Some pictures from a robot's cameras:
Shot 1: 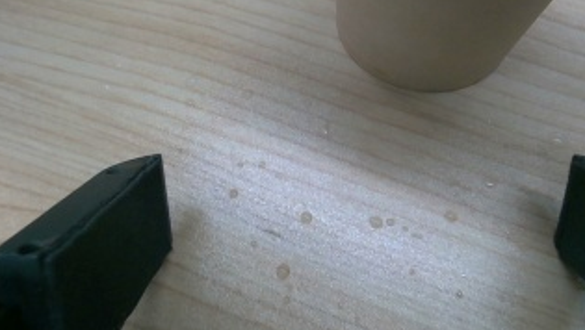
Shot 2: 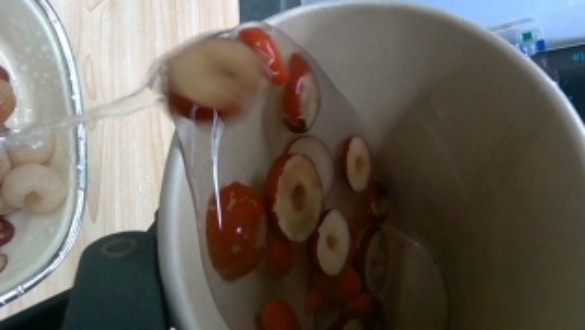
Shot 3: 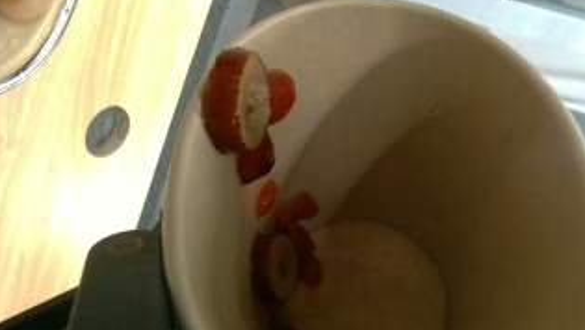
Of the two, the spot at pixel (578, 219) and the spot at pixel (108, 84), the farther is the spot at pixel (108, 84).
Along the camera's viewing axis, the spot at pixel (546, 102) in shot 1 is 10.7cm out.
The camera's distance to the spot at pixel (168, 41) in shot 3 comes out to 40.3cm.
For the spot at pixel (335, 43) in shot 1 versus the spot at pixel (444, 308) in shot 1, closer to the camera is the spot at pixel (444, 308) in shot 1.
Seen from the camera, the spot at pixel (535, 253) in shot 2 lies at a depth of 7.8cm.
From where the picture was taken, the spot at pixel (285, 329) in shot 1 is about 9.2cm away.
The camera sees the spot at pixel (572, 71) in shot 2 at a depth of 148.2cm.
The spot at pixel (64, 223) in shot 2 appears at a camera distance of 18.5cm.
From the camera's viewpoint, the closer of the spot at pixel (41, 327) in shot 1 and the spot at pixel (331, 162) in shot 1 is the spot at pixel (41, 327) in shot 1.
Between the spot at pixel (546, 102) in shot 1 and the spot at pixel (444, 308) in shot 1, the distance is 6.5cm.
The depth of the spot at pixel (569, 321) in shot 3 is 6.2cm.
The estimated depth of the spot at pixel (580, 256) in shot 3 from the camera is 6.5cm.
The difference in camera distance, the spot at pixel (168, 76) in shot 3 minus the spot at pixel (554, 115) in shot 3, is 35.1cm.
